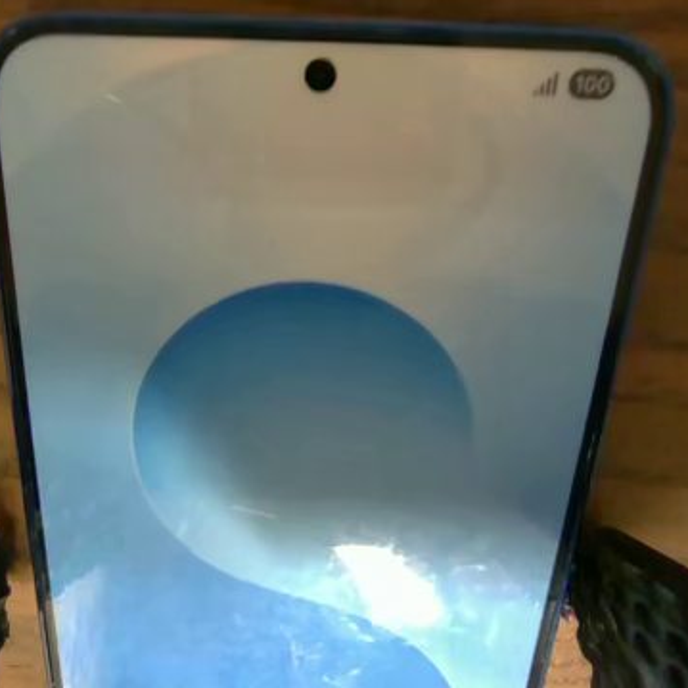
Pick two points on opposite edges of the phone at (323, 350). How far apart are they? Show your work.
True size ≈ 7.5 cm
Edges: (8, 350), (616, 350)
Apparent size = 616 − 8 = 608 px
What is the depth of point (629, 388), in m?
0.086
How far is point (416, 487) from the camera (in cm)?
8.3
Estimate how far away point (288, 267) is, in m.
0.073
